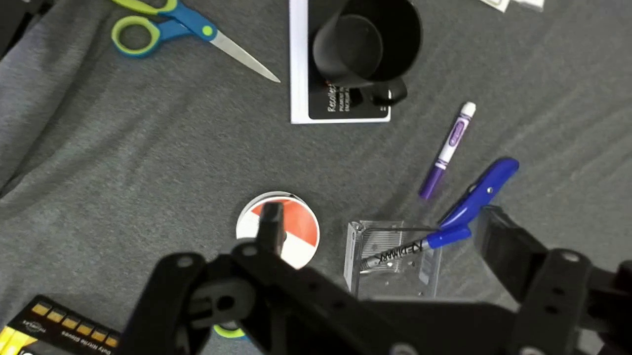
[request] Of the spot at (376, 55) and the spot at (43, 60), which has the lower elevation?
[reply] It's the spot at (43, 60).
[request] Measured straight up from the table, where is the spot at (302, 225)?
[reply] It's 2.3 centimeters up.
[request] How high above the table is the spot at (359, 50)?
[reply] It's 4.1 centimeters up.
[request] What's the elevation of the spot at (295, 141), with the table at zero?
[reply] It's 0.0 centimeters up.
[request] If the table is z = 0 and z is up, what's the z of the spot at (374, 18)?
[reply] Its height is 5.3 centimeters.
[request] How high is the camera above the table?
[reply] The camera is at 44.1 centimeters.
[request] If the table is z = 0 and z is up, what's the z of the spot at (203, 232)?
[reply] It's 0.0 centimeters up.
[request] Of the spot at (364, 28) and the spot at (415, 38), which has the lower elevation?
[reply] The spot at (364, 28) is lower.
